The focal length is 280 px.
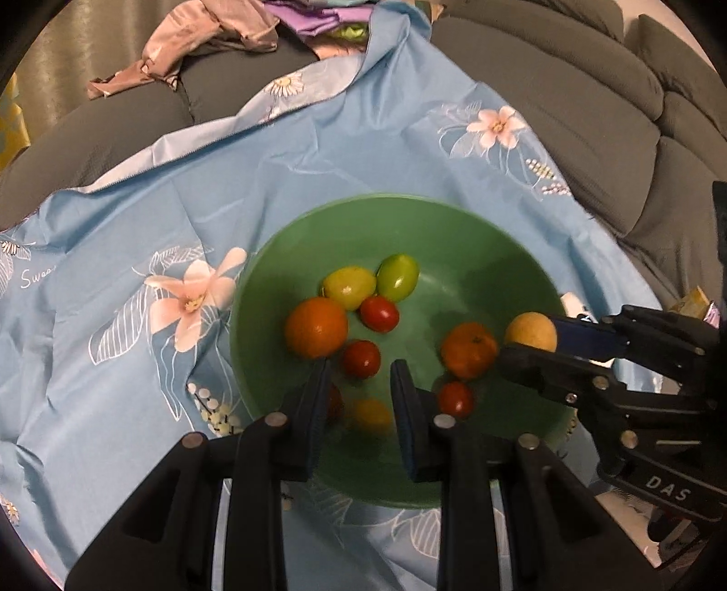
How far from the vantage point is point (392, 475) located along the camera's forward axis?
0.12m

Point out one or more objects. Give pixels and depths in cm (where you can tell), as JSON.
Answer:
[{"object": "green fruit", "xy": [397, 276], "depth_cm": 22.4}, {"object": "yellow-green fruit", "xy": [349, 287], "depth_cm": 21.1}, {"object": "tan round fruit", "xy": [531, 331], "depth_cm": 12.2}, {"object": "green bowl", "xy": [317, 464]}]

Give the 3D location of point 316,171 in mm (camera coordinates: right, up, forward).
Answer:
(-64, 168, 349)

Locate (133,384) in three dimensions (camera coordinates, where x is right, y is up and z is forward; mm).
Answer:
(-197, -75, 169)

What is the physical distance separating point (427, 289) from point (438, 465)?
0.19 m

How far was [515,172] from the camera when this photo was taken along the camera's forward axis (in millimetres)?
400

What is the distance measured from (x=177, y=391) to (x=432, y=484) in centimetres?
17.7

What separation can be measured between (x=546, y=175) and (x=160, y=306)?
555 millimetres

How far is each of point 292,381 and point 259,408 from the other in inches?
2.73

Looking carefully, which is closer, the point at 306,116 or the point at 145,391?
the point at 145,391

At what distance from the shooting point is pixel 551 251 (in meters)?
0.31

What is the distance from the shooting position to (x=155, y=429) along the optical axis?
0.16 meters

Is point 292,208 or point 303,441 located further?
point 292,208

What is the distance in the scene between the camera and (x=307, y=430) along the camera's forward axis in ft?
0.24

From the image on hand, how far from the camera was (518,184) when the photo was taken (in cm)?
39.0

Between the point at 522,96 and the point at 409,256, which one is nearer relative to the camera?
the point at 409,256

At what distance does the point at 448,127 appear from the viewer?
44.7 cm

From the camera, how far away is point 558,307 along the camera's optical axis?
0.15 meters
